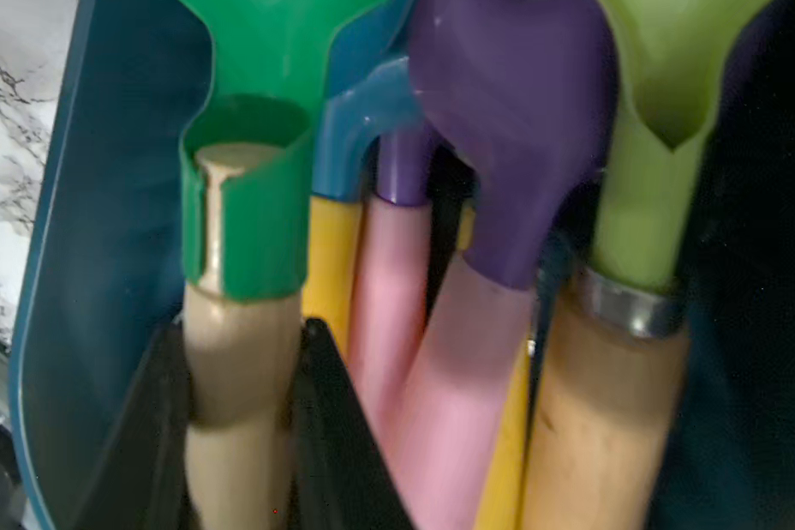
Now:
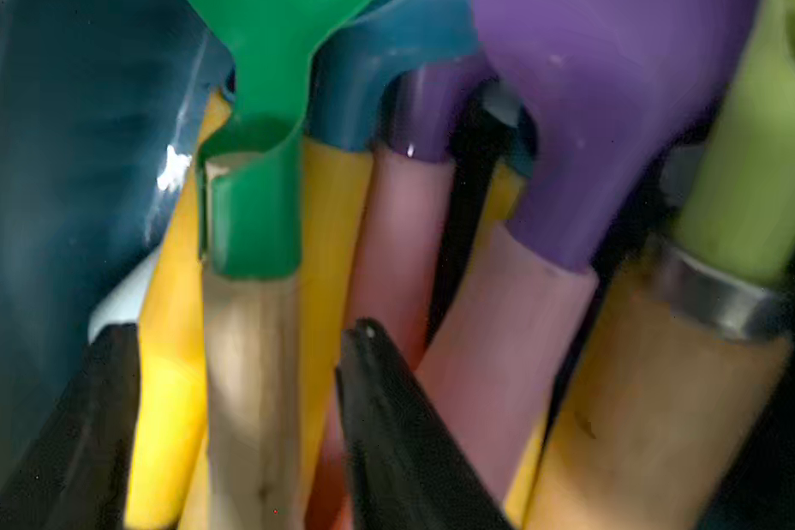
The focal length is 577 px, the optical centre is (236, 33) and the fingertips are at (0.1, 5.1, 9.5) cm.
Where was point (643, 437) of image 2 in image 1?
[587, 431]
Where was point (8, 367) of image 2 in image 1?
[79, 409]
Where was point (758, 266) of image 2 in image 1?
[649, 277]
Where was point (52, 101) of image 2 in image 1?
[106, 165]
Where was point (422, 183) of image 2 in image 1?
[404, 226]
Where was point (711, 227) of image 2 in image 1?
[611, 250]
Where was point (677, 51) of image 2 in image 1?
[568, 118]
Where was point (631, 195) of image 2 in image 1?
[552, 229]
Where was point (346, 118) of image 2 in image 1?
[337, 175]
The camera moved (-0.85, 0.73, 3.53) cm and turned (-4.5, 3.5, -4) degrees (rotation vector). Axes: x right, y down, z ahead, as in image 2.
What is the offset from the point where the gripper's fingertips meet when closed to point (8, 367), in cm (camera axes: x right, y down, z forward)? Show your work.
In image 1: (79, 409)
Lens distortion: small, but non-square pixels can throw off triangulation
Depth ~ 14.2 cm
Right of the camera ~ -5.6 cm
Down from the camera ~ 7.7 cm
From the fingertips = (right, down, depth) - fingertips = (-5.6, 7.7, 14.2) - (0.1, 5.1, 9.5) = (-5.7, 2.6, 4.7) cm
Is that point where the fingertips would close? no
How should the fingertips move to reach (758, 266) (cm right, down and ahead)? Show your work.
In image 1: (649, 277)
Lens distortion: small
Corrected for the turn = (649, 277) rotated by (4.5, -3.5, 4) degrees = (572, 242)
Disparity in x = 572 - 758 = -186 px
Pixels from centre = 572 - 236 = 336 px
Depth = (focal length * move right - pixels from centre * move ahead) / disparity = (577 * (-0.85) - 336 * 3.53) / (-186) = (-490.45 - 1186.08) / (-186) = -1676.53 / (-186) = 9.0 cm
Right of the camera ~ 8.2 cm
Down from the camera ~ 3.4 cm
From the fingertips = (right, down, depth) - fingertips = (8.2, 3.4, 9.0) - (0.1, 5.1, 9.5) = (8.1, -1.7, -0.5) cm
Is that point where the fingertips would close? no
